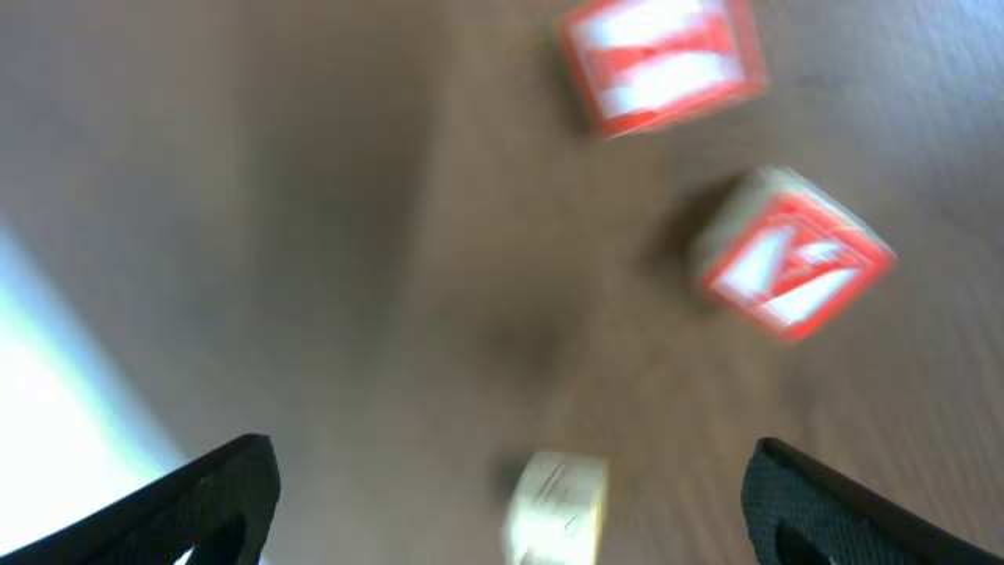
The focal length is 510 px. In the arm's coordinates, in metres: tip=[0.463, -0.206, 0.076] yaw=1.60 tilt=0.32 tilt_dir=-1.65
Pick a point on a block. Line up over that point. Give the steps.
Block: at (664, 54)
Spot straight below the gripper: (585, 282)
Error right in the image: about 0.018 m
Error up in the image: about 0.071 m
Image right, in the arm's axes = (cos(yaw), sin(yaw)) = (cos(1.60), sin(1.60)) = (-0.029, 1.000)
Image up, in the arm's axes = (-sin(yaw), cos(yaw)) = (-1.000, -0.029)
Move = error right * image right + error up * image up = 0.018 * (-0.029, 1.000) + 0.071 * (-1.000, -0.029) = (-0.072, 0.016) m
New position = tip + move = (0.463, -0.206) + (-0.072, 0.016) = (0.391, -0.190) m
Distance to move = sqrt((-0.072)^2 + 0.016^2) = 0.074 m
Lined up before moving (within 0.02 m)? 0.074 >= 0.02, so no
